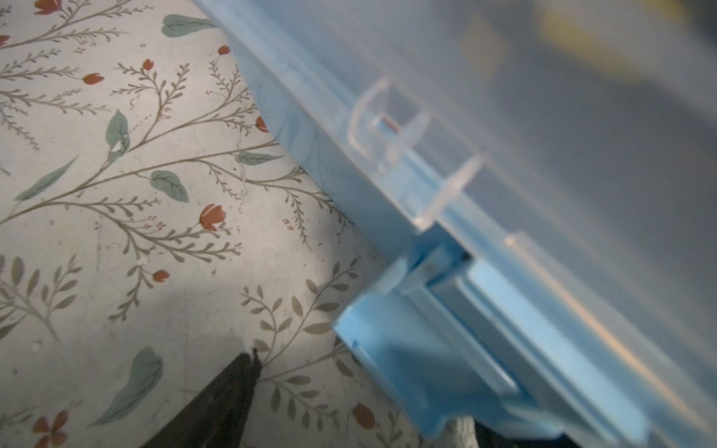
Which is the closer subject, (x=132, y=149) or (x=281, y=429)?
(x=281, y=429)

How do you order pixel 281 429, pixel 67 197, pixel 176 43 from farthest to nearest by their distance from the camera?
pixel 176 43
pixel 67 197
pixel 281 429

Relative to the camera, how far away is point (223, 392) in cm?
7.5

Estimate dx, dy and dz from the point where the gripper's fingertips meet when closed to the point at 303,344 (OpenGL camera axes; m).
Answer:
(-0.022, 0.005, -0.009)

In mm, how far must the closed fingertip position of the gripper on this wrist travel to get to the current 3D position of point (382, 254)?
45

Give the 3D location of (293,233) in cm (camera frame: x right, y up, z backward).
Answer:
(-3.1, -0.4, -11.7)

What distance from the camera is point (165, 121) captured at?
0.131 meters

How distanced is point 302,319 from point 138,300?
0.068 m

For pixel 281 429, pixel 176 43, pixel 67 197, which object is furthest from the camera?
pixel 176 43

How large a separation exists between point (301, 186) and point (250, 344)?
0.224ft

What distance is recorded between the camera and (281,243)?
11.5cm

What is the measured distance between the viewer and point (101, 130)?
0.418 ft

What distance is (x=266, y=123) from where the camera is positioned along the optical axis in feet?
0.420

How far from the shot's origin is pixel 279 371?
0.328 ft

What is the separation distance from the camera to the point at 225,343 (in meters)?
0.102

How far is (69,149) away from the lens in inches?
4.85

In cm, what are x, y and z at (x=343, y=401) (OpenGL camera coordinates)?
(-0.6, -6.4, -9.8)

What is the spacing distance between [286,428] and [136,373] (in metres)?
0.061

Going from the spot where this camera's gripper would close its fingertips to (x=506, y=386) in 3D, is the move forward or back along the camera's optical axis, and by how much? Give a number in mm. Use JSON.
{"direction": "back", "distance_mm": 35}

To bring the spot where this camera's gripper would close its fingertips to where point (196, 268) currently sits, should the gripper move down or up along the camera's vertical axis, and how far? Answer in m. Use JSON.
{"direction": "up", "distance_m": 0.033}

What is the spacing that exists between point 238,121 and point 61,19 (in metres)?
0.126

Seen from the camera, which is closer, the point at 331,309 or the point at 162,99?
the point at 331,309

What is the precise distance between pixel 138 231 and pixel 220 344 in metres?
0.062

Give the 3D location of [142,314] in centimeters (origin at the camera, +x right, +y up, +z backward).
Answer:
(-8.9, -3.5, -10.3)

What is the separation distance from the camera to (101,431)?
91 millimetres

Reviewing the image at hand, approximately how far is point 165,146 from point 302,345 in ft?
0.373

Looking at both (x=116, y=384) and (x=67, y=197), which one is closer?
(x=116, y=384)
